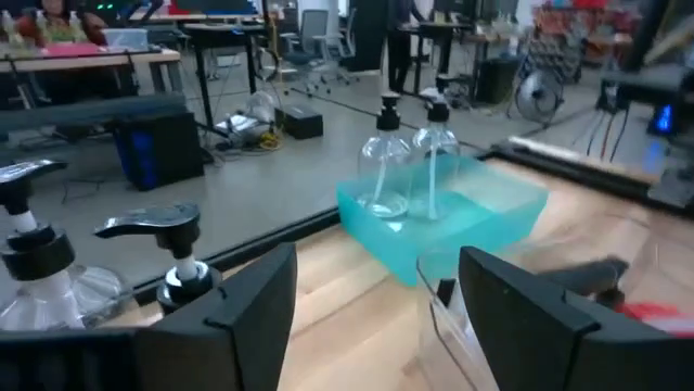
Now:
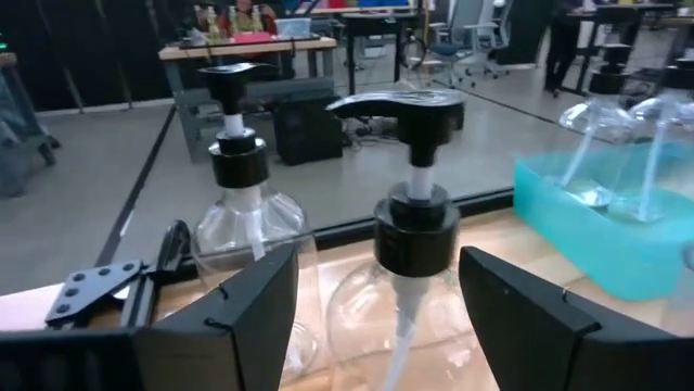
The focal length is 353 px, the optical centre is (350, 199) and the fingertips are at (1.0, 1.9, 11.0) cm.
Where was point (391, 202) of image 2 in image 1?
[167, 286]
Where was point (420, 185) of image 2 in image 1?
[185, 269]
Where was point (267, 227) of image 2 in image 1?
[82, 302]
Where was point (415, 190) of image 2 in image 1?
[182, 274]
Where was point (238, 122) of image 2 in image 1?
[29, 218]
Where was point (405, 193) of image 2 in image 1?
[177, 276]
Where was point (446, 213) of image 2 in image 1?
[212, 280]
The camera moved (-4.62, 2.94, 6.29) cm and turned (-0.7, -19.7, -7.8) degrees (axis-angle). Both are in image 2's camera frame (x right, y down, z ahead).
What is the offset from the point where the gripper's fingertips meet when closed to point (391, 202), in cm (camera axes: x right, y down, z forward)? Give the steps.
Same point in image 1: (167, 286)
Lens distortion: small
Corrected for the turn = (167, 286) rotated by (0.7, 19.7, 7.8) degrees = (294, 257)
Parallax in x = 294 - 391 = -97 px
Pixels from centre = 294 - 350 = -56 px
Depth = (focal length * move right - pixels from centre * move ahead) / parallax = (353 * (-4.62) - (-56) * 6.29) / (-97) = (-1630.86 - (-352.24)) / (-97) = -1278.62 / (-97) = 13.2 cm
Right of the camera = (x - centre x) * depth / focal length = (391 - 350) * 13.2 / 353 = 1.5 cm
Down from the camera = (y - centre y) * depth / focal length = (202 - 199) * 13.2 / 353 = 0.1 cm
From the fingertips = (right, down, depth) - fingertips = (1.5, 0.1, 13.2) - (1.0, 1.9, 11.0) = (0.5, -1.8, 2.2) cm
Between the fingers? no
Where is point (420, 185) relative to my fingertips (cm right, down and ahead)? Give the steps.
Same point in image 1: (185, 269)
Lens distortion: small
Corrected for the turn = (185, 269) rotated by (0.7, 19.7, 7.8) degrees = (310, 245)
Parallax in x = 310 - 420 = -110 px
Pixels from centre = 310 - 350 = -40 px
Depth = (focal length * move right - pixels from centre * move ahead) / parallax = (353 * (-4.62) - (-40) * 6.29) / (-110) = (-1630.86 - (-251.6)) / (-110) = -1379.26 / (-110) = 12.5 cm
Right of the camera = (x - centre x) * depth / focal length = (420 - 350) * 12.5 / 353 = 2.5 cm
Down from the camera = (y - centre y) * depth / focal length = (185 - 199) * 12.5 / 353 = -0.5 cm
From the fingertips = (right, down, depth) - fingertips = (2.5, -0.5, 12.5) - (1.0, 1.9, 11.0) = (1.5, -2.4, 1.5) cm
Between the fingers? no
